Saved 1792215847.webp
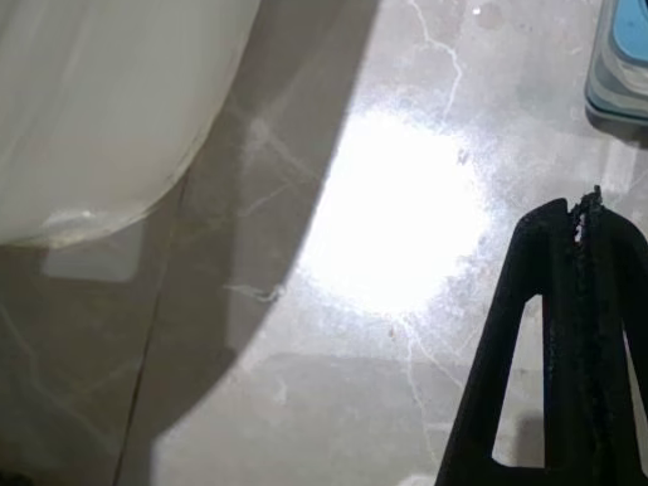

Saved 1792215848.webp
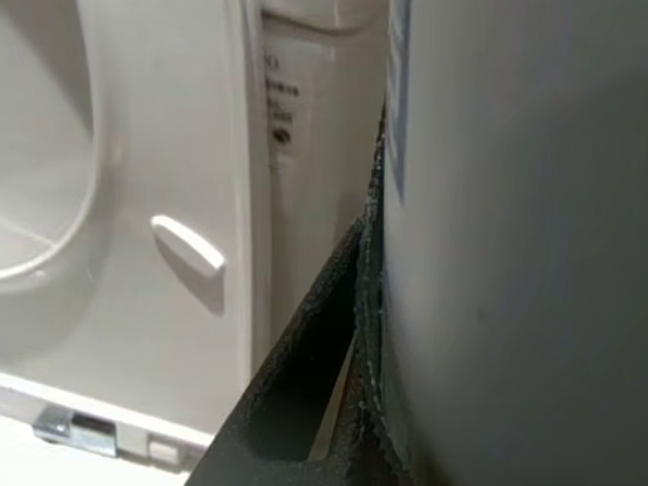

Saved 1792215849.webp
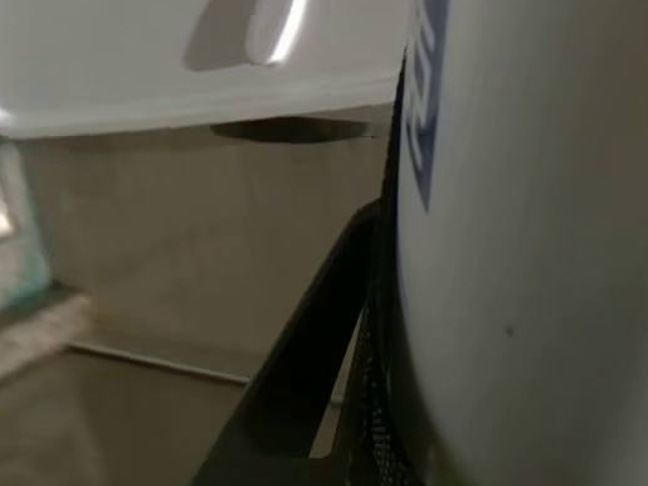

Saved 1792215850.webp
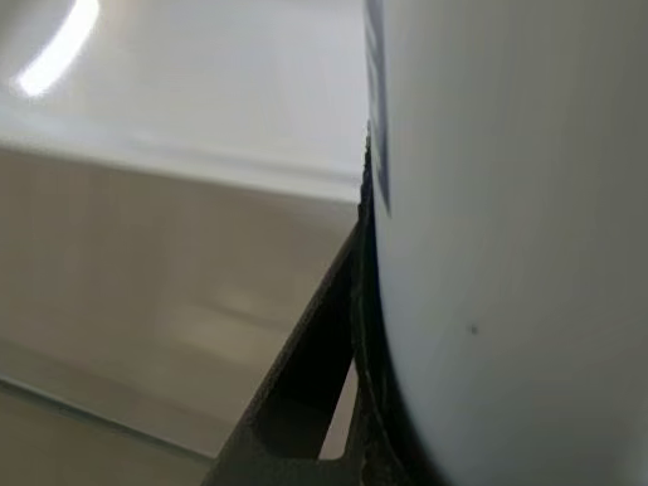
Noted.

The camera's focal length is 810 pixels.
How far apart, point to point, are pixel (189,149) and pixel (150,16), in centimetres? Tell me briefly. Around 4.0 centimeters, point to point.
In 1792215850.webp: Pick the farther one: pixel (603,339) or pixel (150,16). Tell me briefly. Pixel (150,16).
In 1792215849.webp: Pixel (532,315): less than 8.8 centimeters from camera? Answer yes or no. Yes
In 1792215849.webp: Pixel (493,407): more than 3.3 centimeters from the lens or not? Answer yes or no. Yes
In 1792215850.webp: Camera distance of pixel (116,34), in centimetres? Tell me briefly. Roughly 26.0 centimeters from the viewpoint.
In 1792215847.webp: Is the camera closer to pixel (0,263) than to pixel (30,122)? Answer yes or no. No
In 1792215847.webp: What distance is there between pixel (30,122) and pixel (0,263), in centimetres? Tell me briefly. Roughly 24.6 centimeters.
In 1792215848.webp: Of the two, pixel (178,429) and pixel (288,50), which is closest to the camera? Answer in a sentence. I'd say pixel (288,50).
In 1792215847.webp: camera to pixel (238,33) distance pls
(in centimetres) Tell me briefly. 61.6 centimeters, roughly.
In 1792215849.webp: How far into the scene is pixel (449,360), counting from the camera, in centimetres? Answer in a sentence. The depth is 6.4 centimeters.
